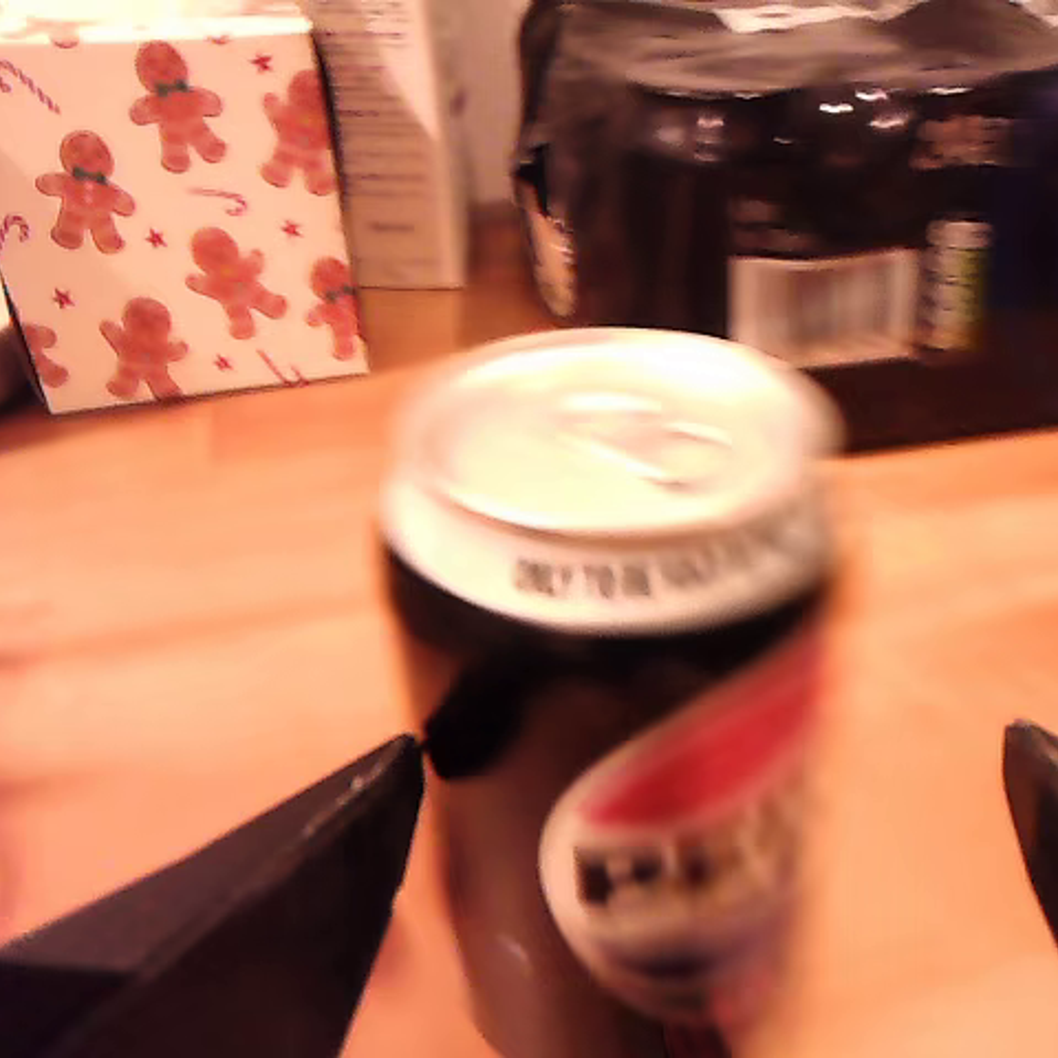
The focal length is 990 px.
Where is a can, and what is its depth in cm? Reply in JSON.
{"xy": [609, 541], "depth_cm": 11.0}
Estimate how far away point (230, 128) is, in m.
0.336
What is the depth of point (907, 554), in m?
0.302
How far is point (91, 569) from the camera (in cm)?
29.2
